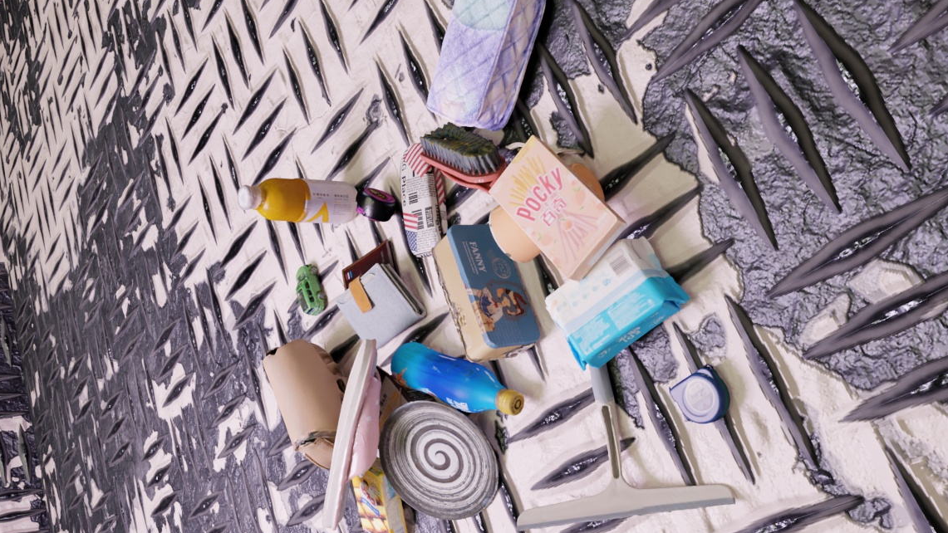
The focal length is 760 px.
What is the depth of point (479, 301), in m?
0.93
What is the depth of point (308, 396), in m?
1.14
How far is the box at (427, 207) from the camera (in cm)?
107.7
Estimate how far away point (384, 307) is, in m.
1.11
